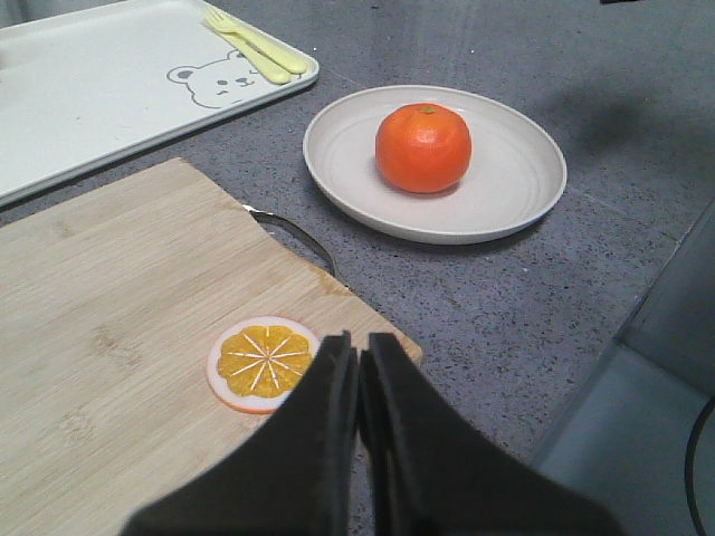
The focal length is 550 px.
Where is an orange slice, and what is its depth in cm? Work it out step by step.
Location: (261, 356)
Opposite edges: (226, 403), (289, 319)
Apparent size = √((289 - 226)² + (403 - 319)²) = 105 px
True size ≈ 5.6 cm
Depth = focal length × true size / apparent size = 550 × 5.6 / 105 = 29.3 cm
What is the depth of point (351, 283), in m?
0.35
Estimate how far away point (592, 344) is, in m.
0.33
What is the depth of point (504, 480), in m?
0.07
